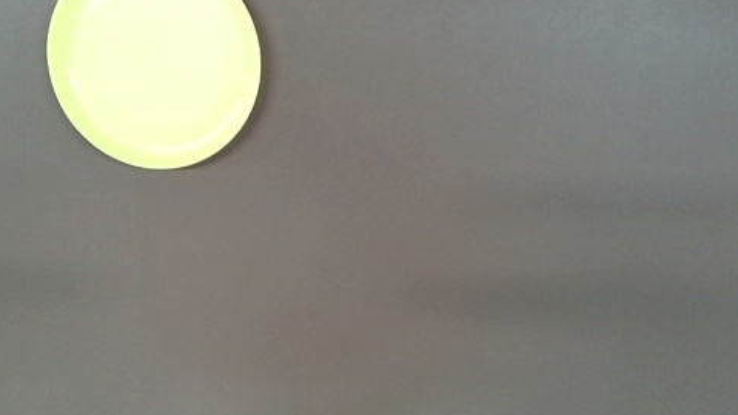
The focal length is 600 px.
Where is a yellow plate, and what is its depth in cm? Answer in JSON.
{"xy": [153, 56], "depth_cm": 52.5}
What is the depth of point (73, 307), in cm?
60.8
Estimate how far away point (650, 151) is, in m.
0.544
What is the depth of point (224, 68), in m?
0.525
